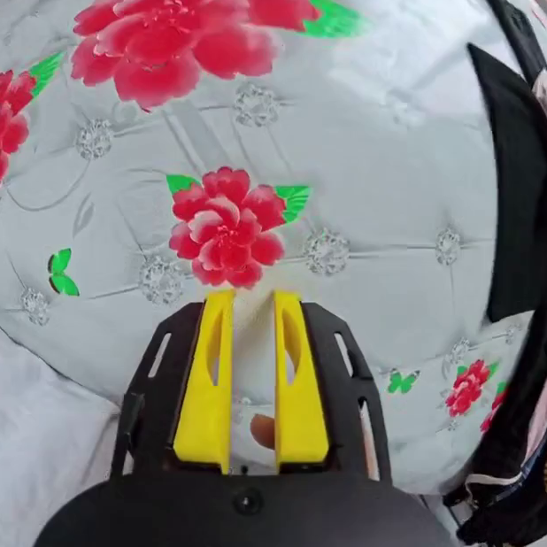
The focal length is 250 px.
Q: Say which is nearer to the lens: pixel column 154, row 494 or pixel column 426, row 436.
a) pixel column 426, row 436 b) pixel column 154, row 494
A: b
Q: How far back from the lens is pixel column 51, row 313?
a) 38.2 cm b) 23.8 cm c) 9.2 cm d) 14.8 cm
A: d
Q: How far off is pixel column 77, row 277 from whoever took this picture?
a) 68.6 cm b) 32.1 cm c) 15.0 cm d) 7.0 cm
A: c
